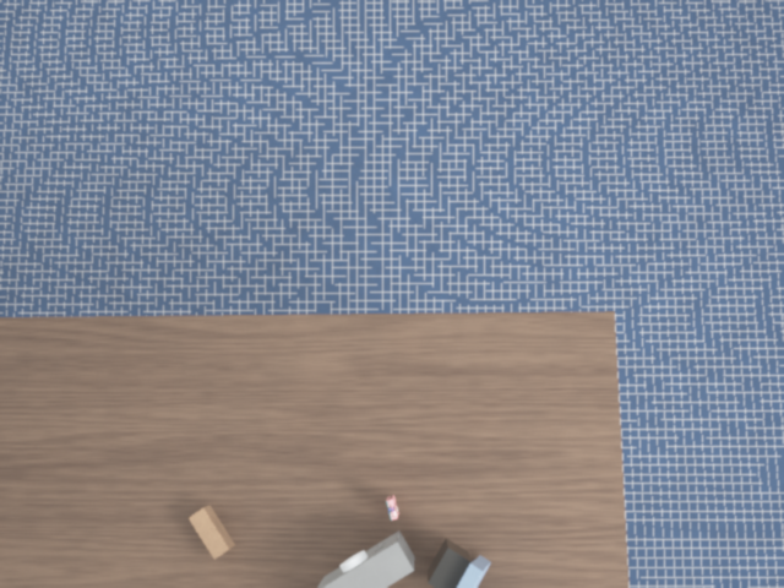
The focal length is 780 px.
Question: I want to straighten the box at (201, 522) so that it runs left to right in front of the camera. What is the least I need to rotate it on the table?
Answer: 55 deg

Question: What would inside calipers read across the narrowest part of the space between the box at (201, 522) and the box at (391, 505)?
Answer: 19.9 centimetres

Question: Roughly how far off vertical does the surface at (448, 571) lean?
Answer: 90 deg

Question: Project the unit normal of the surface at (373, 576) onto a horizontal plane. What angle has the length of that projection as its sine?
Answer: 0 deg

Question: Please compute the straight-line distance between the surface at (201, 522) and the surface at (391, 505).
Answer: 23.4 centimetres

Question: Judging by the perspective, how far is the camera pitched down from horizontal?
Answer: 80 deg

